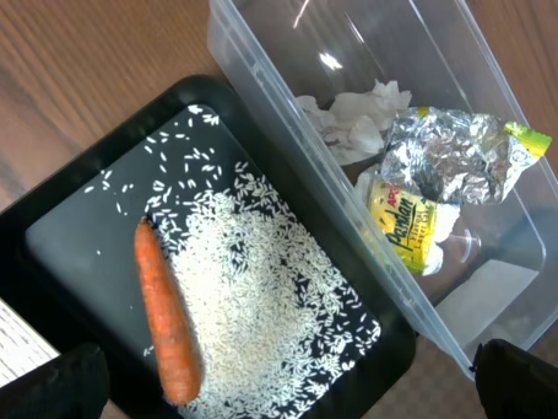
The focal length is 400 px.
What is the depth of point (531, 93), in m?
0.39
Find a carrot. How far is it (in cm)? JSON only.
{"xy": [167, 317], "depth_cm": 27.2}
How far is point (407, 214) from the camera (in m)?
0.31
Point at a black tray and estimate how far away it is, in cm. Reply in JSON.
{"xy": [71, 321], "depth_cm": 27.4}
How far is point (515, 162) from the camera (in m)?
0.24
